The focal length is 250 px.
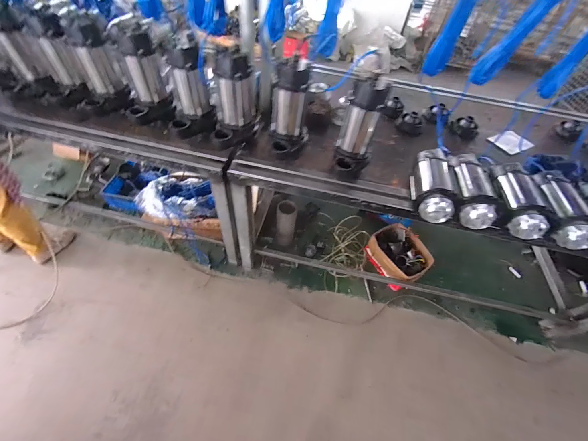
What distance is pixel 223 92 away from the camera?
908 mm

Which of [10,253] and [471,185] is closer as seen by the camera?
[471,185]

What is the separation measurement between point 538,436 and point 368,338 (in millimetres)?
999

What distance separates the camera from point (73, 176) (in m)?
2.001

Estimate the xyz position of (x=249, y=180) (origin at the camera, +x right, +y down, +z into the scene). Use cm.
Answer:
(-17.8, -15.9, 101.5)

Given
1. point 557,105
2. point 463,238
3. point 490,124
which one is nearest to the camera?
point 557,105

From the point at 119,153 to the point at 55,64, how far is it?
103.4 centimetres

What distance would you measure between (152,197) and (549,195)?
70.18 inches

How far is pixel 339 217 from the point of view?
1866 mm

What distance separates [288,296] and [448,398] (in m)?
0.955

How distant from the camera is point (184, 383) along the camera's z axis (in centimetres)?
122.6

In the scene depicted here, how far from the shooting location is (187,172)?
5.673 ft

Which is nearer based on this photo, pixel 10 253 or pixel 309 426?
pixel 309 426

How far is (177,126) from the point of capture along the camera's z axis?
0.983m

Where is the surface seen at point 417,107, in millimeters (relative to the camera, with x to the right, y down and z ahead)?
(678, -621, 1402)

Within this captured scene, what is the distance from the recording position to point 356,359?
4.625 ft

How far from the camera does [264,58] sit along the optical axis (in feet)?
3.451

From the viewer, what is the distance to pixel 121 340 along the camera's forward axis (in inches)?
54.48

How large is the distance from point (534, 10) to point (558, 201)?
0.619 metres

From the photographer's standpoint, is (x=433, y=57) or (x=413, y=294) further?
(x=413, y=294)

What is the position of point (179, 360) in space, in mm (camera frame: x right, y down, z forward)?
(-581, 709, 1291)

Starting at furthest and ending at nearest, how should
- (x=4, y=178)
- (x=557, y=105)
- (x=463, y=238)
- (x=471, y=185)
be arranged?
(x=463, y=238) > (x=4, y=178) > (x=557, y=105) > (x=471, y=185)

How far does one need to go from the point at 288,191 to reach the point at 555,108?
1.160 metres
